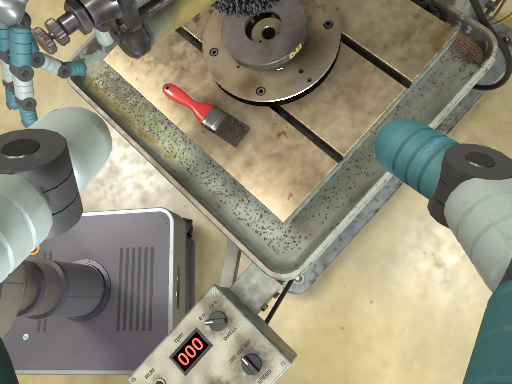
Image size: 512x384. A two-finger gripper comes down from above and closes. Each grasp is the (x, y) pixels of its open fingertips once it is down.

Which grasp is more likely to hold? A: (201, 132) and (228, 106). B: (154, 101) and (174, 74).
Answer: A

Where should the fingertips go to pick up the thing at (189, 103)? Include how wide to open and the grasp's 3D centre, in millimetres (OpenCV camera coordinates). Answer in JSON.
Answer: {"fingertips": [[203, 132], [221, 104]], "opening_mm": 72, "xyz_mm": [-92, -156, 958]}

